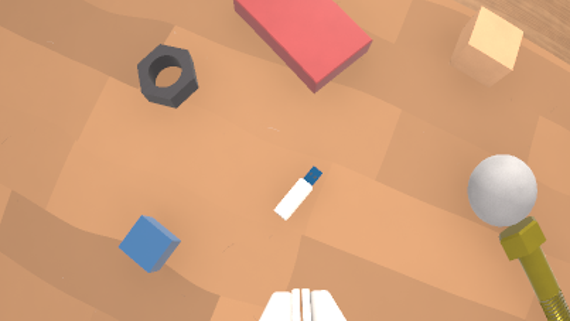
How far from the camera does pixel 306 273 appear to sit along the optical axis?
283 mm

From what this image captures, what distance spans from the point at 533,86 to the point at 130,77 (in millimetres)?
326

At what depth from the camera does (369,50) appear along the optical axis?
0.315 meters

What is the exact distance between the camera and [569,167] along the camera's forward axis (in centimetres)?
30.3

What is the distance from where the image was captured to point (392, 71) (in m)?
0.313

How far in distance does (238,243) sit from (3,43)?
0.891ft

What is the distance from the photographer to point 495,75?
29.3 centimetres

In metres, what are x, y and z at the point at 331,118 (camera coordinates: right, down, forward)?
(0.033, -0.030, 0.304)

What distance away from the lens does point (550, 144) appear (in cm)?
30.6

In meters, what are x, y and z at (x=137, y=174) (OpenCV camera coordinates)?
(-0.105, 0.009, 0.293)

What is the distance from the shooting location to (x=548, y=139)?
1.006 feet

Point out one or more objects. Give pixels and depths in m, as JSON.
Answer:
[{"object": "block", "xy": [149, 243], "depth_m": 0.259}, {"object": "plug", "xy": [297, 194], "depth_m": 0.280}, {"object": "box", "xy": [301, 24], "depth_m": 0.295}, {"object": "nut", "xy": [157, 65], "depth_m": 0.298}, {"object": "ball", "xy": [502, 190], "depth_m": 0.249}, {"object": "bolt", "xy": [543, 283], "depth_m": 0.261}]

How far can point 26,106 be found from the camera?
0.301m
